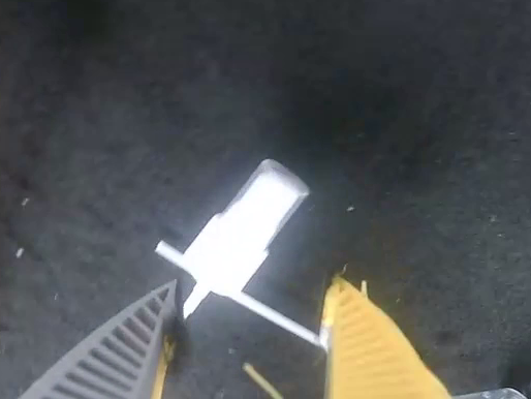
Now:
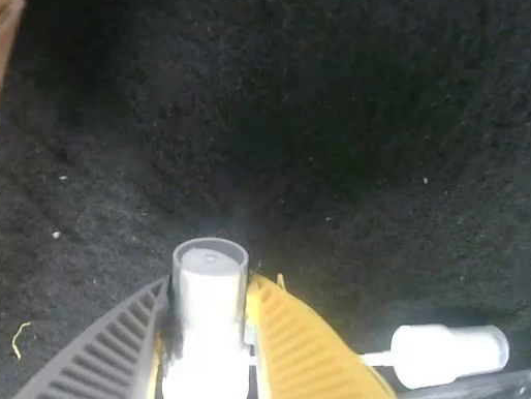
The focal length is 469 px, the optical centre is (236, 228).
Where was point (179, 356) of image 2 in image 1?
hidden
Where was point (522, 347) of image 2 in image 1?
[467, 369]
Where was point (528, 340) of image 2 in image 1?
[472, 362]
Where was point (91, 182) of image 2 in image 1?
[50, 206]
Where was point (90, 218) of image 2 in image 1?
[50, 238]
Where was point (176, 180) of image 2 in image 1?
[126, 205]
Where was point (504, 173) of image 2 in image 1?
[425, 202]
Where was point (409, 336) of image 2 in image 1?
hidden
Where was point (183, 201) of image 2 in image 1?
[133, 223]
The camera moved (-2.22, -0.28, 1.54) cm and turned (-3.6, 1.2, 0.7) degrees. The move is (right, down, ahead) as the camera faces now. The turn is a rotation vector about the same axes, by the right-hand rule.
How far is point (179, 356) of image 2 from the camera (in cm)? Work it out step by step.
Match in image 1: hidden, so can't triangulate
Depth by eye: about 12.5 cm
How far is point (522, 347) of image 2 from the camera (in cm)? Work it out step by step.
Match in image 1: (467, 369)
Lens distortion: small
Without the rotation = (467, 369) rotated by (3.6, -1.2, -0.7) degrees = (453, 334)
Disparity in x = 453 - 522 = -69 px
Pixels from centre = 453 - 236 = 217 px
Depth = (focal length * move right - pixels from centre * move ahead) / disparity = (469 * (-2.22) - 217 * 1.54) / (-69) = (-1041.18 - 334.18) / (-69) = -1375.36 / (-69) = 19.9 cm
